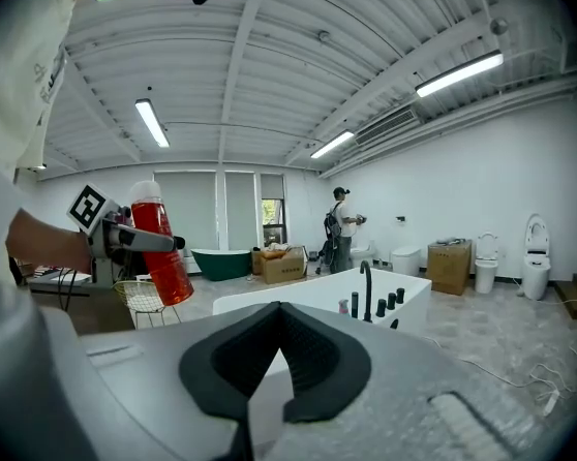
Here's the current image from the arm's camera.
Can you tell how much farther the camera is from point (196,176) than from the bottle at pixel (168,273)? 3.01 m.
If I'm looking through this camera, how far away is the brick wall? Brick wall not found.
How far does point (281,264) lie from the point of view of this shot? 2.68 m.
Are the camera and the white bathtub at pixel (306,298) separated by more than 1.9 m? No.
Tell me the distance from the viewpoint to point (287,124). 2.37 m.
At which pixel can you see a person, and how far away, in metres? (345,228), 2.40 m
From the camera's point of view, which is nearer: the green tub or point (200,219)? The green tub.
